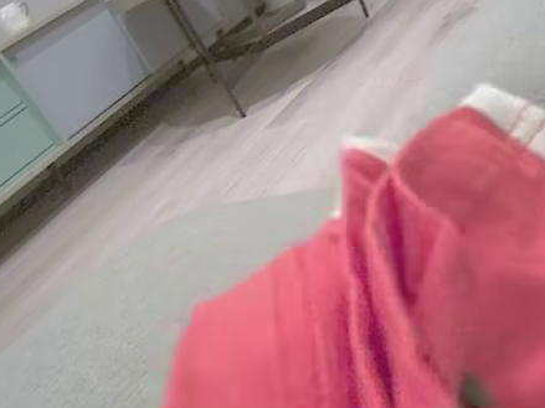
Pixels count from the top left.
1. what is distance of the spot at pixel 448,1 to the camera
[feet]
7.2
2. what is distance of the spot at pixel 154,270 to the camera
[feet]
1.4
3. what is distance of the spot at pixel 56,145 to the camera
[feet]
7.6
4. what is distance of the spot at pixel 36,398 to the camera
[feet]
1.2
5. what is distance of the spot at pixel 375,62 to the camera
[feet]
6.5
